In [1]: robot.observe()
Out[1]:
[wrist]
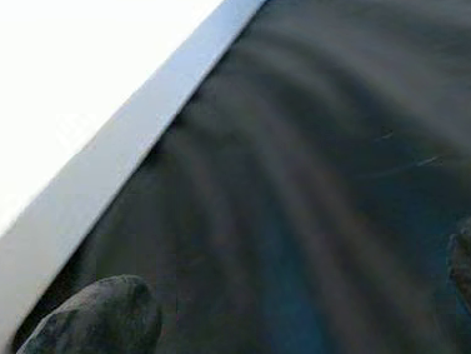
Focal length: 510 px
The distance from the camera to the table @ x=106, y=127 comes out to 0.219 m.
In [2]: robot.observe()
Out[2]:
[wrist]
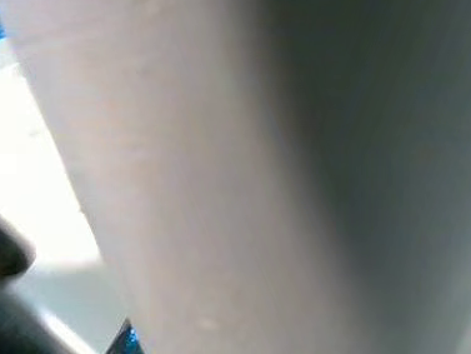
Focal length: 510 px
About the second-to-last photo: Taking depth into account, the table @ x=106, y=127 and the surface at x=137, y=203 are 0.035 m apart.
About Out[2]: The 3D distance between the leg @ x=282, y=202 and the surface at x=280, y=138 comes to 0.006 m.
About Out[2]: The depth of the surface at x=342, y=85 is 0.044 m.
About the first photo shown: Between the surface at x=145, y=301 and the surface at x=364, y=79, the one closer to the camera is the surface at x=145, y=301.
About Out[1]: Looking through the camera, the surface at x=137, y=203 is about 0.223 m away.
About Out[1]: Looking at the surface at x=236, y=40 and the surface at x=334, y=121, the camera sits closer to the surface at x=334, y=121.
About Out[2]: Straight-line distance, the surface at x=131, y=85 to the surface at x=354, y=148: 0.021 m.
